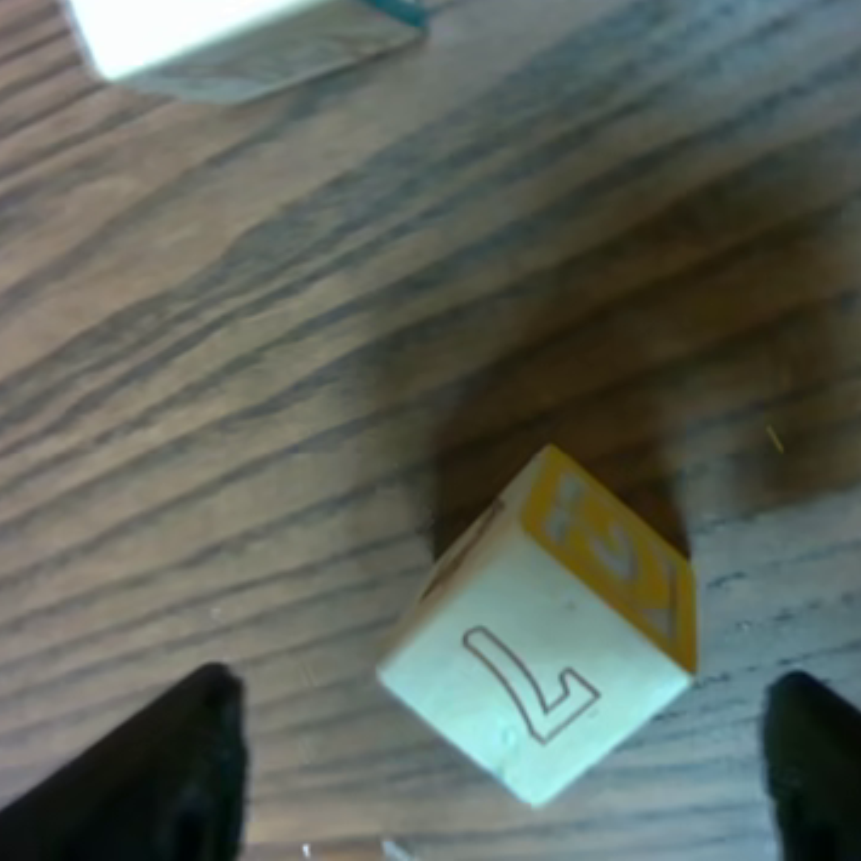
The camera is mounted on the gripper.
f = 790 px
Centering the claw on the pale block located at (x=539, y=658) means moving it 0.1 inches right and 0.2 inches up.
